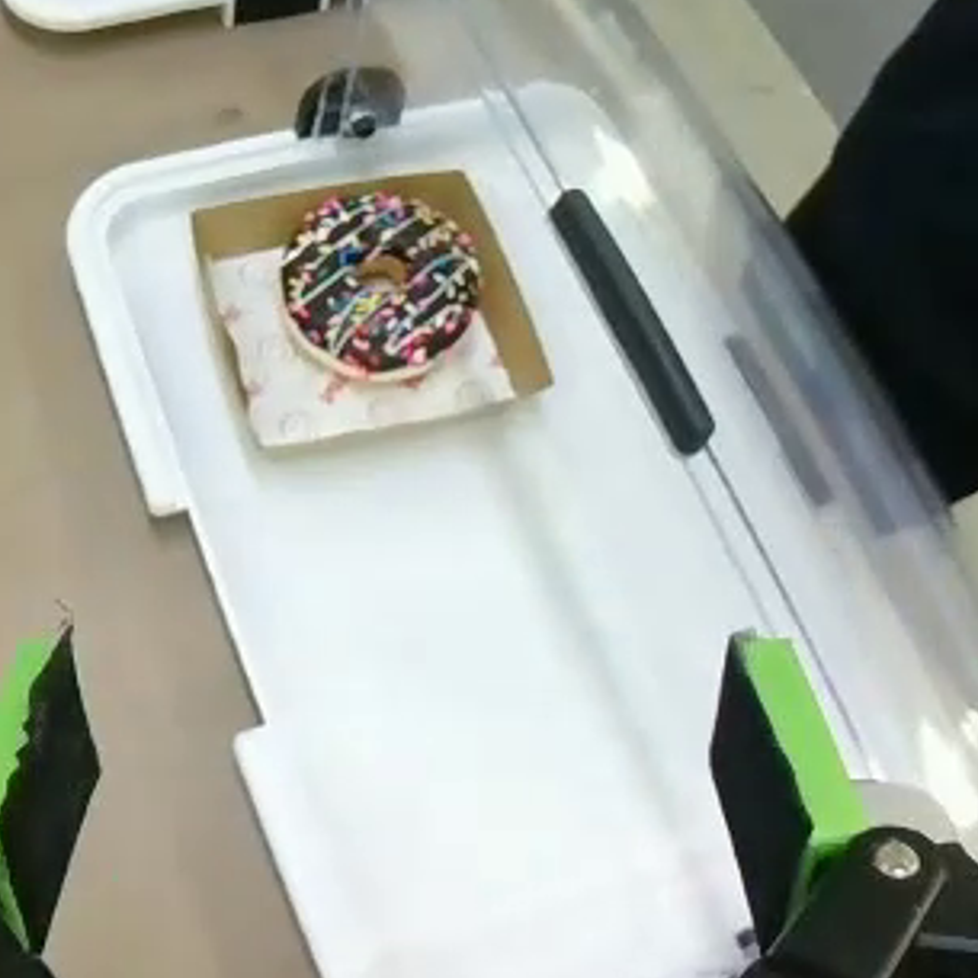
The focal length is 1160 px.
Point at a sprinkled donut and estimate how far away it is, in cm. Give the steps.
Location: (379, 270)
Endpoints: (283, 286), (479, 286)
Apparent size = 479 − 283 = 196 px
True size ≈ 9.0 cm
Distance from the camera = focal length × true size ÷ apparent size = 1160 × 9.0 ÷ 196 = 53.3 cm
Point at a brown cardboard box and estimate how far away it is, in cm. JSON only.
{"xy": [235, 229], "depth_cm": 55.2}
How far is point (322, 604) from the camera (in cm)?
48.4
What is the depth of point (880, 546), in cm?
33.7
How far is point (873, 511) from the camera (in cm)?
34.4
